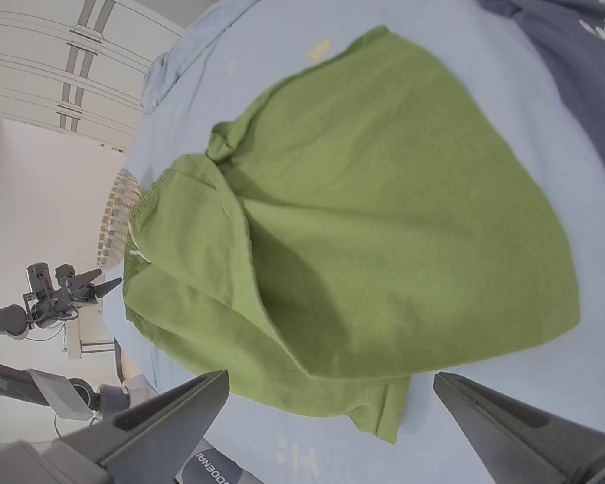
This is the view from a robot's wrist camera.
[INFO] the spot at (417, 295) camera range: 0.10 m.
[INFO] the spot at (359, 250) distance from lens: 0.13 m.
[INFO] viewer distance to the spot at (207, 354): 0.19 m.
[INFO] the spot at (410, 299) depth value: 0.11 m.
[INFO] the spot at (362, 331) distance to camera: 0.12 m.
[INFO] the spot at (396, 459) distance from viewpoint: 0.09 m.
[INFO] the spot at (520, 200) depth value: 0.08 m.
